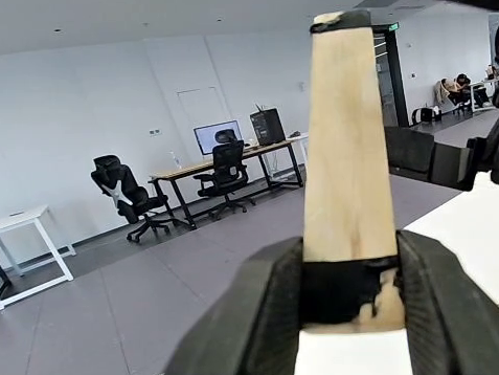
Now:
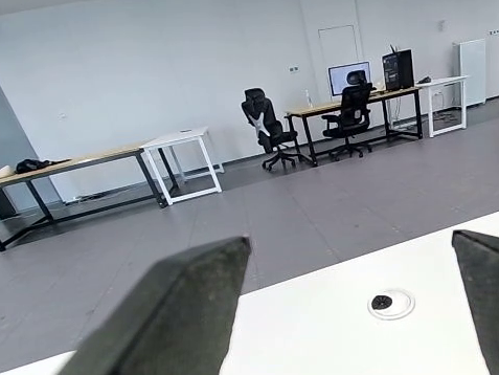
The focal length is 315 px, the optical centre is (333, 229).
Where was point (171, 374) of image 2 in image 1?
on the gripper
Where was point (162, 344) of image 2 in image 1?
on the gripper
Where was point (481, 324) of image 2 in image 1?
on the gripper
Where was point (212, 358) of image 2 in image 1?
on the gripper
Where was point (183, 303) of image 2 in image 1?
on the gripper
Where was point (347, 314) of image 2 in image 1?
out of view
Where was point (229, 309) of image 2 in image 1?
on the gripper
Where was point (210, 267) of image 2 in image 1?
on the gripper
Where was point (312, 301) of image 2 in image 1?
out of view
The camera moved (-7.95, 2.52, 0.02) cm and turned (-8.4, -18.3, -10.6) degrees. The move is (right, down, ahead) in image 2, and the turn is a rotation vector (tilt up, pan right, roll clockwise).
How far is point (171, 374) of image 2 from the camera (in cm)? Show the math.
Same point in image 1: it moves with the camera, so can't triangulate
Depth ≈ 6.0 cm
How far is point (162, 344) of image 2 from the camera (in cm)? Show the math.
Same point in image 1: it moves with the camera, so can't triangulate
Depth ≈ 5.9 cm
